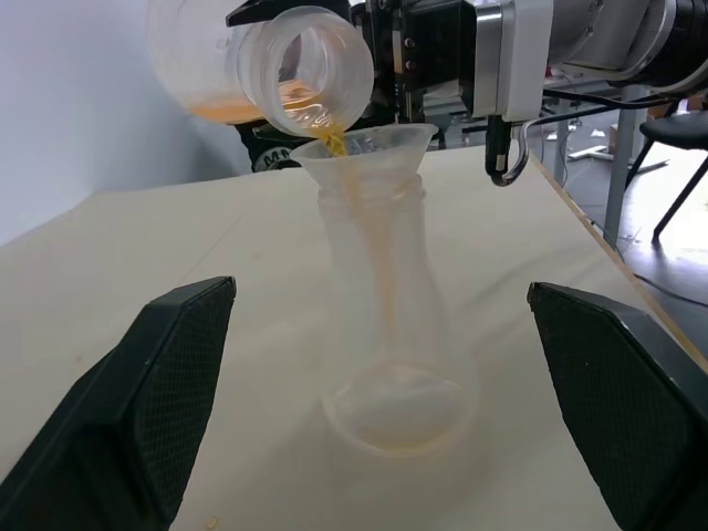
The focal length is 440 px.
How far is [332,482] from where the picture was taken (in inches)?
7.84

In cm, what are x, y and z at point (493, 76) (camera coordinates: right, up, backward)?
(6.0, 8.1, -18.4)

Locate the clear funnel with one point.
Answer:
[365,149]

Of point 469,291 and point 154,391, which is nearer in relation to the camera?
point 154,391

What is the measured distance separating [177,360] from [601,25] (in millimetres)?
279

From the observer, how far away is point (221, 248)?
0.482 m

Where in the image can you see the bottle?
(387, 322)

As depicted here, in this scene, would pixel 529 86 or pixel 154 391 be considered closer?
pixel 154 391

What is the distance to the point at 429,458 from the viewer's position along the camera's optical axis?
0.201 m

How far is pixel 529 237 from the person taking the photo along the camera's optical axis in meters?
0.391

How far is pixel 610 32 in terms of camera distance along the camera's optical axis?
24.2 cm

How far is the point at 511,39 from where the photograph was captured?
6.83 inches

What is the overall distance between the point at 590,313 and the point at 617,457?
2.4 centimetres

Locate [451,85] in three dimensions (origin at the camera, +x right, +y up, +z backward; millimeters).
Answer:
(45, 83, -199)

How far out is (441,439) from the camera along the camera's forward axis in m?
0.209

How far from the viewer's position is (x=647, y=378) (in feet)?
0.209

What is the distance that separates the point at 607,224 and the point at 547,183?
0.696 metres

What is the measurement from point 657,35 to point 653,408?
265mm

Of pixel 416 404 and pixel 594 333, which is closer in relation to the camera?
pixel 594 333
